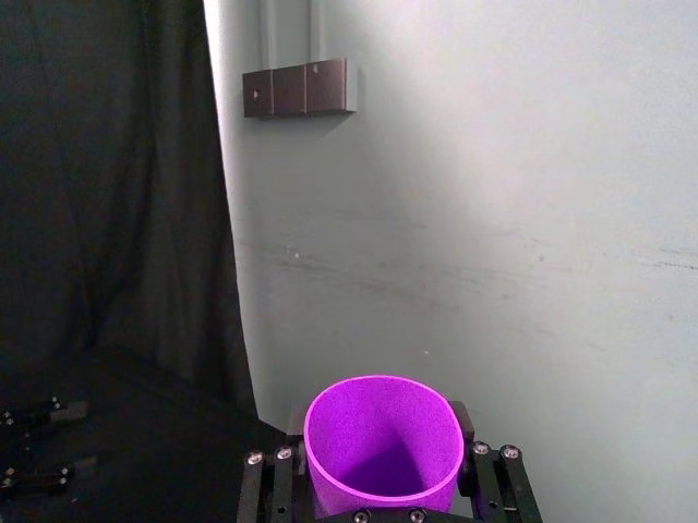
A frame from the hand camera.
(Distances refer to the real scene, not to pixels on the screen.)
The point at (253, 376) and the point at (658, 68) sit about 101 centimetres from each other.
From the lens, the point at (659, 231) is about 55 centimetres away.
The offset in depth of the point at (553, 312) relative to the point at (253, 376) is -46 centimetres.
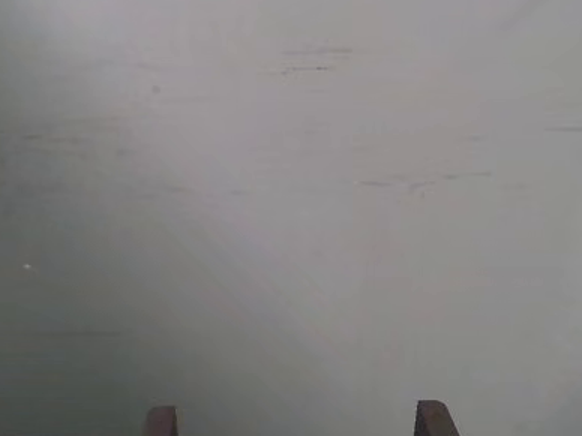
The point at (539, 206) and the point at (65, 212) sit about 54 centimetres from each other.
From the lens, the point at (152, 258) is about 69 centimetres away.
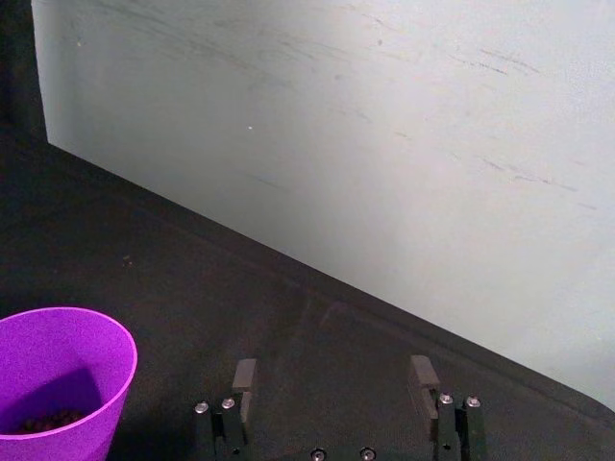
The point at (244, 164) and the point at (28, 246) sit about 45 centimetres from each other.
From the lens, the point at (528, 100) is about 55 centimetres away.
